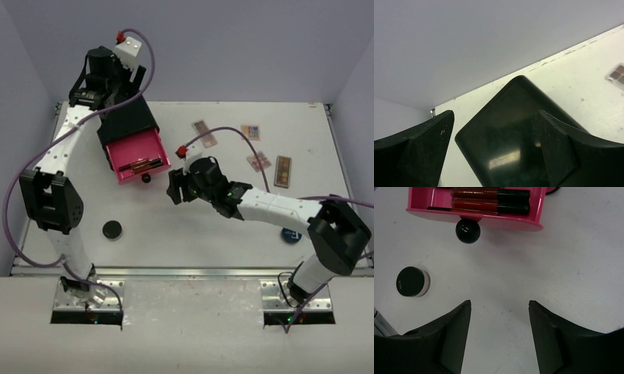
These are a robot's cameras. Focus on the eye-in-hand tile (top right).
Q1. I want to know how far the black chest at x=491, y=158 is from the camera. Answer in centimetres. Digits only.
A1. 25.9

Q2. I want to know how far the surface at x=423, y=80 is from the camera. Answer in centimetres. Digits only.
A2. 43.0

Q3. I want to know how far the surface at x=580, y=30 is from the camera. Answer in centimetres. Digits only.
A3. 40.9

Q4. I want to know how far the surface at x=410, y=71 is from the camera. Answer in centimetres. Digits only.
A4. 38.5

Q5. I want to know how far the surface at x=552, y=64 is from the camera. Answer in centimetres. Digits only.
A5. 46.6

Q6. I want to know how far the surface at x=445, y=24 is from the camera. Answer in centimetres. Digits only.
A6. 30.0

